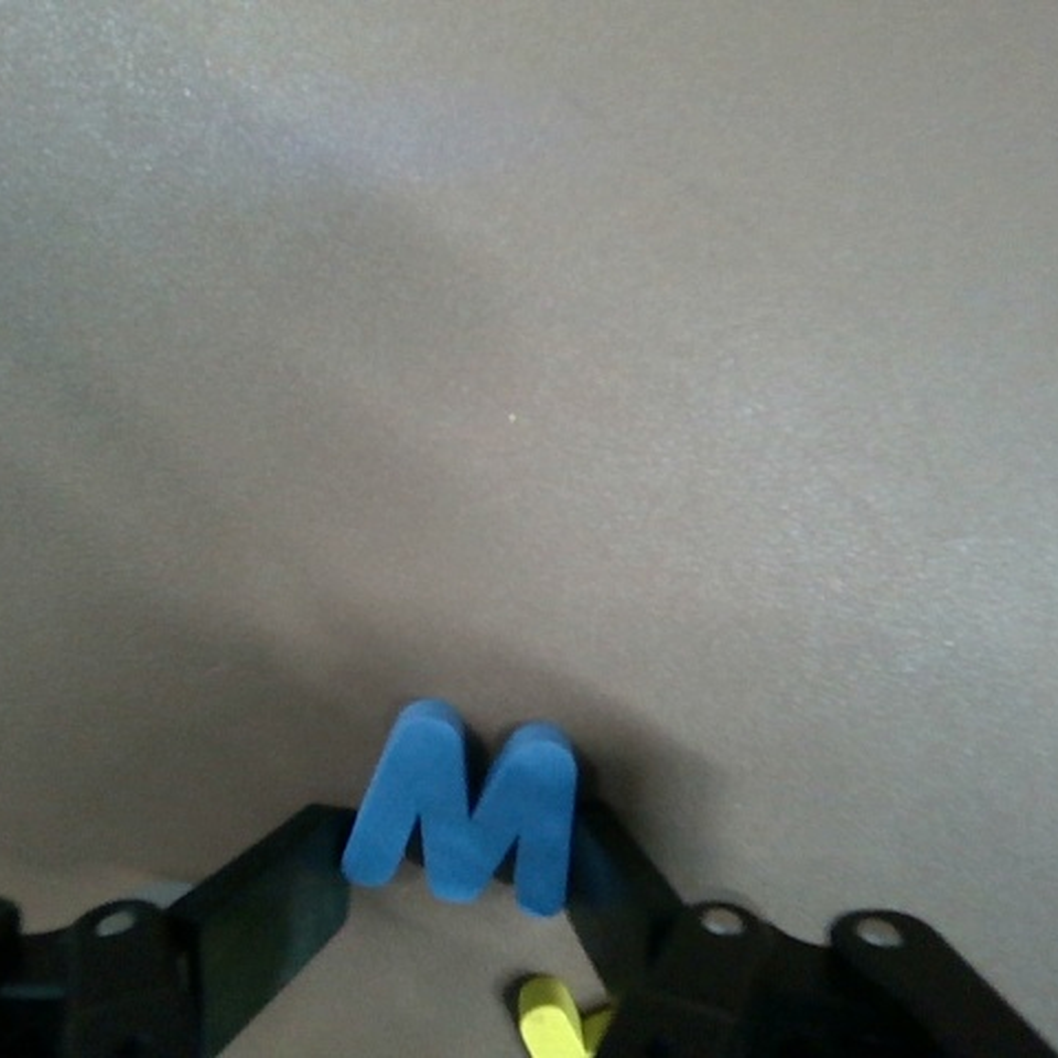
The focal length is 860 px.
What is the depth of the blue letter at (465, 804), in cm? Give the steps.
True size ≈ 3.2 cm
Edge pixels: (369, 787), (571, 824)
Size in pixels = √((571 − 369)² + (824 − 787)²) = 205 px
Depth = focal length × true size / size in pixels = 860 × 3.2 / 205 = 13.4 cm
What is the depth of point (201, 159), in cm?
12.8
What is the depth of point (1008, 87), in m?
0.13
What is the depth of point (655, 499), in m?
0.14
